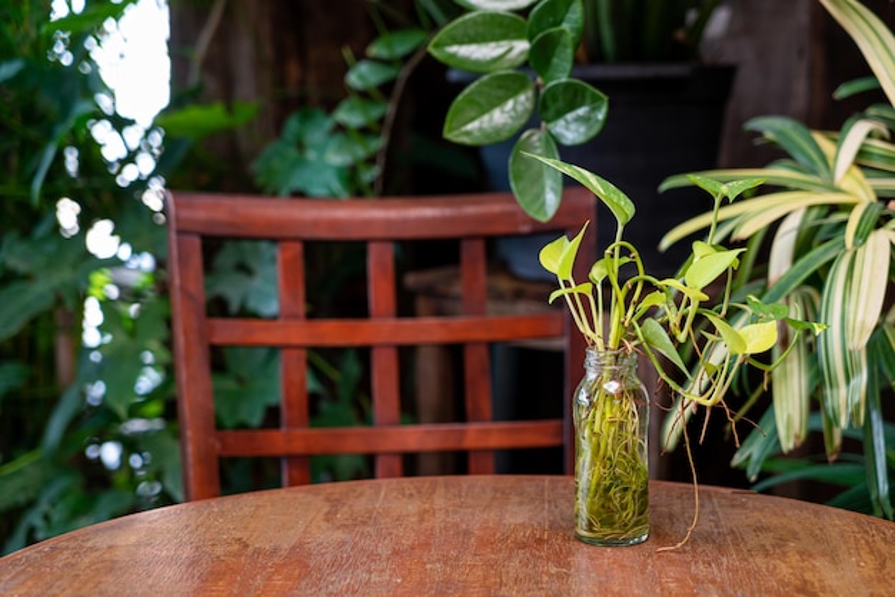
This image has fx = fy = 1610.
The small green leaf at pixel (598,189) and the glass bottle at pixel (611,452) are 0.7 feet apart.
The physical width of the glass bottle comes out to 0.2 feet.
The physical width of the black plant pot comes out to 1.2 feet.
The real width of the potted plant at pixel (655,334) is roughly 0.6 feet.
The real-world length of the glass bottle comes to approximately 0.5 feet.
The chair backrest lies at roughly 5.4 feet from the camera.
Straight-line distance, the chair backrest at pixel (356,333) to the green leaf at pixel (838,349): 1.6 feet.
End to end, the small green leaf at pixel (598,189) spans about 0.3 feet.
